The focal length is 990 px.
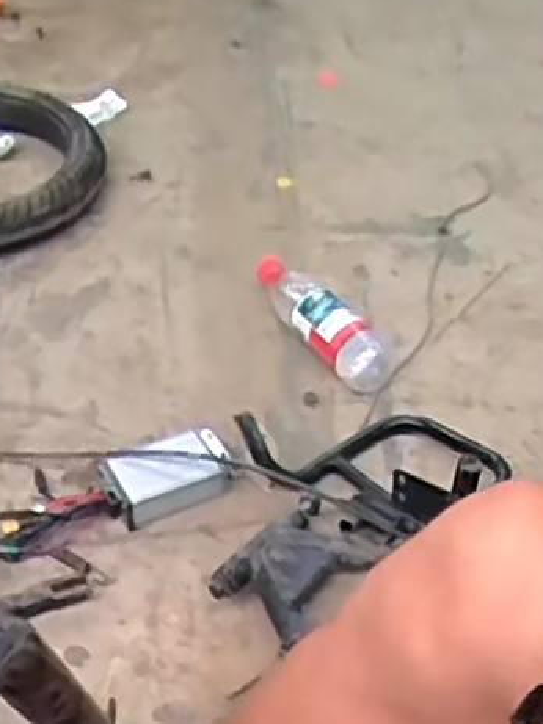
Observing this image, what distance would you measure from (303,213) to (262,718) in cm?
84.2

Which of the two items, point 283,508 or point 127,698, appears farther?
point 283,508

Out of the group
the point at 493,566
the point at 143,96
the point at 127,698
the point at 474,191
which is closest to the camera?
the point at 493,566

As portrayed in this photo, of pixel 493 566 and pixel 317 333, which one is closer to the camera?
pixel 493 566

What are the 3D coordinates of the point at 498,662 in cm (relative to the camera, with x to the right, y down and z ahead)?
(8.2, 10.9, 35.0)

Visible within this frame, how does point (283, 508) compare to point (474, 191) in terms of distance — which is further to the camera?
point (474, 191)

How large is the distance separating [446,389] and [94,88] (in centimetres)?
67.4

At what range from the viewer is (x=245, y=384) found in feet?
3.468

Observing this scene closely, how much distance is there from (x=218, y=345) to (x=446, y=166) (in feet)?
1.297

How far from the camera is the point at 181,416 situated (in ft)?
3.437

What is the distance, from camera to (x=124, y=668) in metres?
0.835

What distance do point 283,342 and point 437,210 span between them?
29.4 cm

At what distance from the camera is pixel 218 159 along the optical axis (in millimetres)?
1324

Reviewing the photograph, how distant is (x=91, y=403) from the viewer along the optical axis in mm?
1039

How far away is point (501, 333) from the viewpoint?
1117 mm

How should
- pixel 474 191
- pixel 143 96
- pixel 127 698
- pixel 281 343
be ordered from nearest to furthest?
pixel 127 698 → pixel 281 343 → pixel 474 191 → pixel 143 96

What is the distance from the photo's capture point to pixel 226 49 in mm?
1464

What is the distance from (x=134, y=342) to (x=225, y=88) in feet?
1.520

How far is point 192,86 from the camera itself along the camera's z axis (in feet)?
4.548

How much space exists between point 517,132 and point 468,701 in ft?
3.475

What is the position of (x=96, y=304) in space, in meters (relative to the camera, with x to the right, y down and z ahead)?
(-0.198, -0.064, 1.141)

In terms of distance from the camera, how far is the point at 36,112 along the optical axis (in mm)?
1232

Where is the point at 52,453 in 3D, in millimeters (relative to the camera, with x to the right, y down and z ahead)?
(-214, 90, 976)
